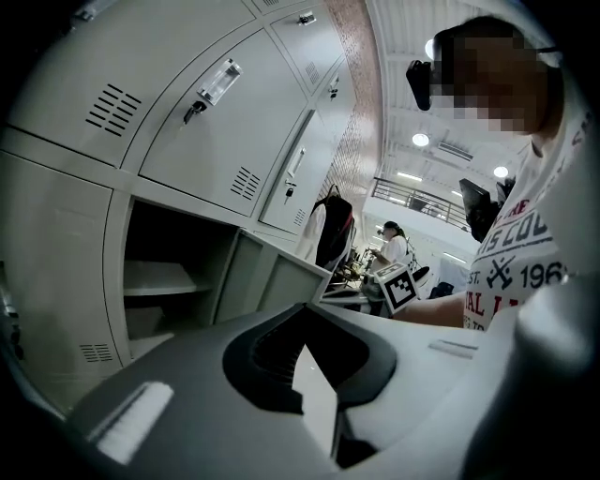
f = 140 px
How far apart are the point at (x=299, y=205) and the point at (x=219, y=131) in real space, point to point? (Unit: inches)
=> 14.4 inches
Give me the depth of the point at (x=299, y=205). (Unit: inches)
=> 21.0 inches
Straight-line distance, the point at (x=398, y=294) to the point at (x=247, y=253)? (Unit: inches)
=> 13.4 inches
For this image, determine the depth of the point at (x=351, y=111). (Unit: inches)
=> 24.1 inches
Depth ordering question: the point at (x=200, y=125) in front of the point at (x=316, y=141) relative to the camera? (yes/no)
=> yes
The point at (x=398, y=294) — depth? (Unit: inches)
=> 8.0 inches
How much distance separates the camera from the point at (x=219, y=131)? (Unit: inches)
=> 8.3 inches
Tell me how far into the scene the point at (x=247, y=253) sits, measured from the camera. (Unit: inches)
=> 13.6 inches
